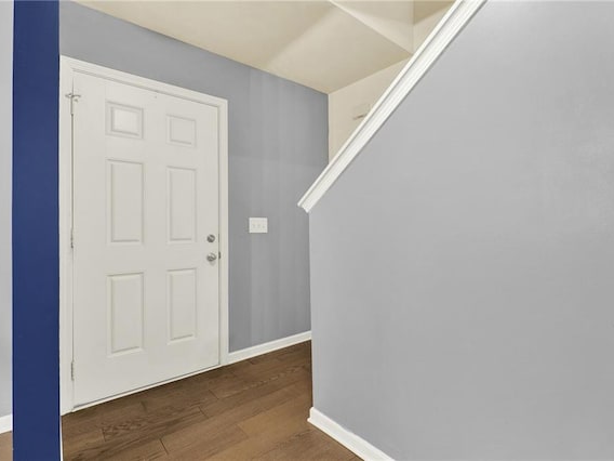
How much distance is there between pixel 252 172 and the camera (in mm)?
2801

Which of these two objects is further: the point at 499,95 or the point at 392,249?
the point at 392,249

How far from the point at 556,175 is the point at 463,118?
345 millimetres

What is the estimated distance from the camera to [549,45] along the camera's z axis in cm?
88

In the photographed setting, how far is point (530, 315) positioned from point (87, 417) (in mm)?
2310

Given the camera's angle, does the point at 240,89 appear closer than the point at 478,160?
No

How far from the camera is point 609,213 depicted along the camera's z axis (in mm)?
787

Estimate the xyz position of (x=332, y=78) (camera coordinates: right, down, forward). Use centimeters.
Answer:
(24, -141, 301)

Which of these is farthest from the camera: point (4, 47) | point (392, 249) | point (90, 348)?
point (90, 348)

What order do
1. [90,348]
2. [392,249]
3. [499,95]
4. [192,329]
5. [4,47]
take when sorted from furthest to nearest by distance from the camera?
[192,329], [90,348], [392,249], [499,95], [4,47]

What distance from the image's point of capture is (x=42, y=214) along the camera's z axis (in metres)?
0.69

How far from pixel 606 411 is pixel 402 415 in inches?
27.5

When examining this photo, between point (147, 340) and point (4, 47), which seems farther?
point (147, 340)

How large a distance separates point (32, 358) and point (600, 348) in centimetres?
133

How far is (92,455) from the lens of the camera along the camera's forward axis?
1.59m

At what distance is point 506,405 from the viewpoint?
1003 mm

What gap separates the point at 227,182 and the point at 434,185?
1840mm

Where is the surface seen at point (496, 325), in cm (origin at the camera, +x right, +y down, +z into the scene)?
(61, 30, 102)

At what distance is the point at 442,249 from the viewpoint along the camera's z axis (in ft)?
3.77

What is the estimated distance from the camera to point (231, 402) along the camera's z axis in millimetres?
2025

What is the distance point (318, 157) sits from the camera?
3277 mm

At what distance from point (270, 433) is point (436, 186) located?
4.84 feet

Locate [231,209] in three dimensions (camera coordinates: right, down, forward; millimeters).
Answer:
(-610, -173, 2684)
